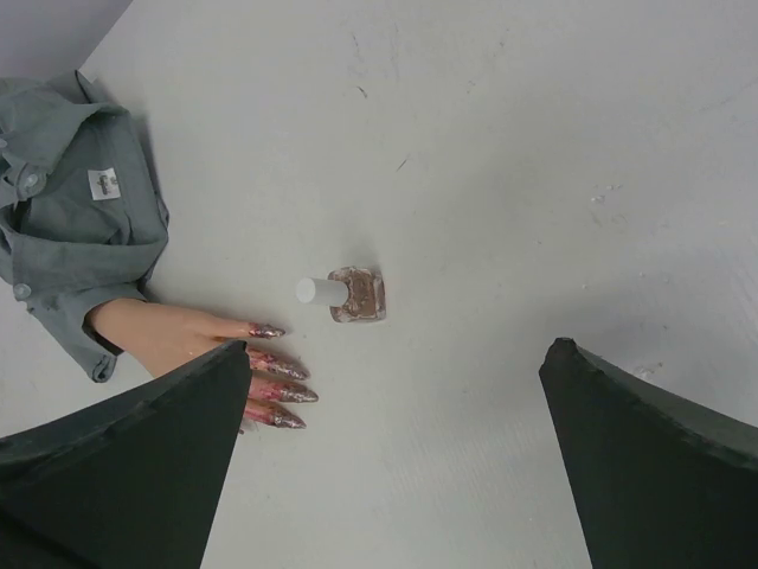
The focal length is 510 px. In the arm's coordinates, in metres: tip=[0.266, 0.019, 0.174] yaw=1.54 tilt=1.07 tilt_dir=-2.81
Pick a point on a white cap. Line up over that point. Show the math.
White cap: pixel (319, 291)
Going straight down, the gripper lands at: (558, 341)
Error right in the picture ~ -0.121 m
Error up in the picture ~ 0.030 m
Picture right, in the arm's axes = (cos(yaw), sin(yaw)) = (cos(1.54), sin(1.54)) = (0.031, 1.000)
Picture up, in the arm's axes = (-sin(yaw), cos(yaw)) = (-1.000, 0.031)
Move = error right * picture right + error up * picture up = -0.121 * (0.031, 1.000) + 0.030 * (-1.000, 0.031) = (-0.034, -0.120) m
Goal = tip + move = (0.266, 0.019) + (-0.034, -0.120) = (0.232, -0.101) m
Distance to move = sqrt((-0.034)**2 + (-0.120)**2) = 0.125 m
Lined up before moving (within 0.02 m)? 0.125 >= 0.02, so no
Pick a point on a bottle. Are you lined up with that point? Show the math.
Bottle: pixel (351, 293)
Going straight down, the gripper lands at: (558, 341)
Error right in the picture ~ -0.120 m
Error up in the picture ~ 0.030 m
Picture right, in the arm's axes = (cos(yaw), sin(yaw)) = (cos(1.54), sin(1.54)) = (0.031, 1.000)
Picture up, in the arm's axes = (-sin(yaw), cos(yaw)) = (-1.000, 0.031)
Move = error right * picture right + error up * picture up = -0.120 * (0.031, 1.000) + 0.030 * (-1.000, 0.031) = (-0.034, -0.119) m
Goal = tip + move = (0.266, 0.019) + (-0.034, -0.119) = (0.232, -0.100) m
Distance to move = sqrt((-0.034)**2 + (-0.119)**2) = 0.124 m
Lined up (within 0.02 m)? 0.124 >= 0.02, so no
